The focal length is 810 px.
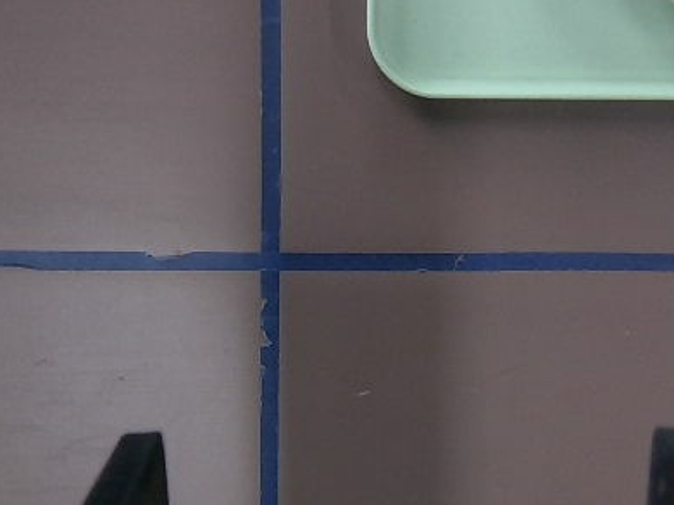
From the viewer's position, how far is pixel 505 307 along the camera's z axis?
43.2 cm

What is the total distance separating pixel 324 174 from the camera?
41.2 centimetres

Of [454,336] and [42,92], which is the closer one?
[42,92]

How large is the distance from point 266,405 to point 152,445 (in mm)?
301

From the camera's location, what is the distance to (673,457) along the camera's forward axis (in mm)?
132

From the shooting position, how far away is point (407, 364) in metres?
0.435

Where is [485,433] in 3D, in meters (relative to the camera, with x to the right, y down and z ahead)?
(0.082, 0.100, 0.446)

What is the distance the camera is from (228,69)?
0.398m

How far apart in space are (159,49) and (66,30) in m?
0.045

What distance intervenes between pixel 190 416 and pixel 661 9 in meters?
0.322

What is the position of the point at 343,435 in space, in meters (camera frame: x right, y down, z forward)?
(0.004, 0.100, 0.441)

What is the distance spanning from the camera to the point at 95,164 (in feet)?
1.325

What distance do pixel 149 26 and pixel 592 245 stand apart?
0.830 ft

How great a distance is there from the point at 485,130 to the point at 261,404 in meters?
0.187

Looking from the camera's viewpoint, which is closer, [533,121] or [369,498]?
[533,121]

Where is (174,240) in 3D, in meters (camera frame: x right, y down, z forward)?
(-0.083, -0.006, 0.414)

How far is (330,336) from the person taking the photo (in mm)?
429

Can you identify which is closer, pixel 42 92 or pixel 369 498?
pixel 42 92

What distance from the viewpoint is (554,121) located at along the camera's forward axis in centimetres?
41.3

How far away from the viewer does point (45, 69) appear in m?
0.393

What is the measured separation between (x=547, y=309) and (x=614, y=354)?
4.7 cm
